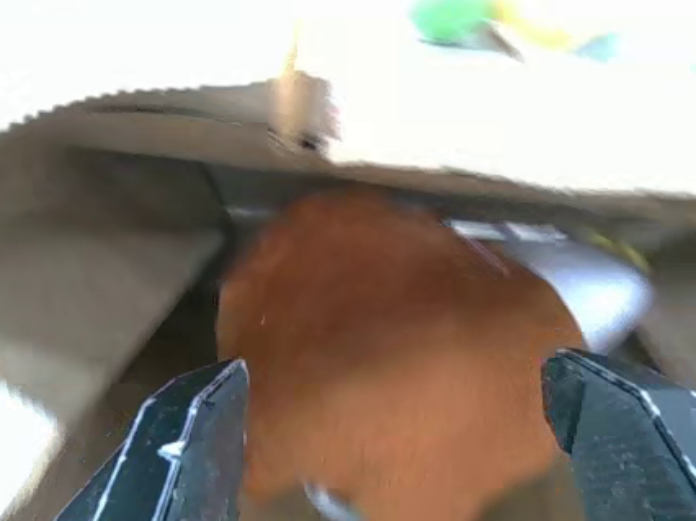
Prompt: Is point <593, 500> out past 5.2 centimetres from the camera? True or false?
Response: True

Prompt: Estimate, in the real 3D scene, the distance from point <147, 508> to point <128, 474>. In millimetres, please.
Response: About 6 millimetres apart.

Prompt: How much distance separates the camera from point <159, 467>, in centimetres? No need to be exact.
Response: About 7 centimetres.

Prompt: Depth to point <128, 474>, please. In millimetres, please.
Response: 66 millimetres, roughly.

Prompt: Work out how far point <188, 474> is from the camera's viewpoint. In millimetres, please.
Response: Maybe 68 millimetres.

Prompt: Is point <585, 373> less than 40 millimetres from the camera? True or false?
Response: False

